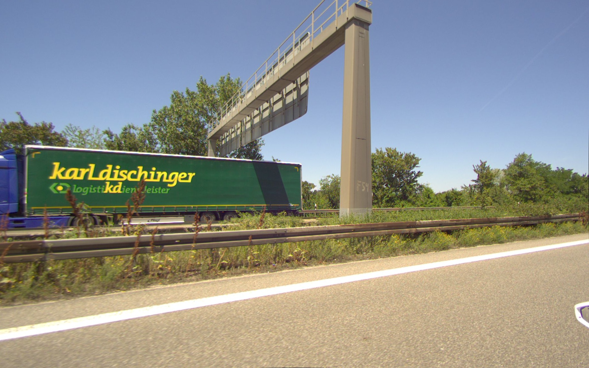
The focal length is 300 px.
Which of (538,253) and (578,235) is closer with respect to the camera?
(538,253)

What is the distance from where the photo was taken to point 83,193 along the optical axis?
1522cm

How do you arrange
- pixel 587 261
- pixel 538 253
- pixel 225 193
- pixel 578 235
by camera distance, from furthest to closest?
1. pixel 225 193
2. pixel 578 235
3. pixel 538 253
4. pixel 587 261

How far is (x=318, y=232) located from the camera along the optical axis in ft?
22.3

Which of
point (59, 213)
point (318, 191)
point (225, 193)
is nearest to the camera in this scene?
point (59, 213)

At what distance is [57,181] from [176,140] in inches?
461

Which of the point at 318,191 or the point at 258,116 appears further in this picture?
the point at 318,191

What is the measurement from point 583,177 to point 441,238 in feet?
306

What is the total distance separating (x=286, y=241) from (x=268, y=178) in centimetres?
1346

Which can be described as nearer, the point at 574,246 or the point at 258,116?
the point at 574,246

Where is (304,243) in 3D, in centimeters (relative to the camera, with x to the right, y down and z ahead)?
(18, 131, 713)

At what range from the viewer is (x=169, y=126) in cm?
2465

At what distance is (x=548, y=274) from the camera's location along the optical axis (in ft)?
18.2

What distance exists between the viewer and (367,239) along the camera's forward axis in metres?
7.78

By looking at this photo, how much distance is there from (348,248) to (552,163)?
94.5 metres

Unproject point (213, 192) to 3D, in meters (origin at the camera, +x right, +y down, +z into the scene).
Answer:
(-5.05, 0.35, 18.43)

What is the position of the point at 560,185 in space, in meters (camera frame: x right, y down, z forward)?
(58.17, -0.19, 66.77)

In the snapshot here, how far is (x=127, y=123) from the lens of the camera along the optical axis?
26.2 meters

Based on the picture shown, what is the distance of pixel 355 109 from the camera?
29.6 ft

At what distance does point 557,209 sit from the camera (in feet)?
43.4

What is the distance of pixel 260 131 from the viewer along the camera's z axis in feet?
58.9

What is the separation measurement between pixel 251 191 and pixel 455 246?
537 inches

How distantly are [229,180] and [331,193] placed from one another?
18.7 metres
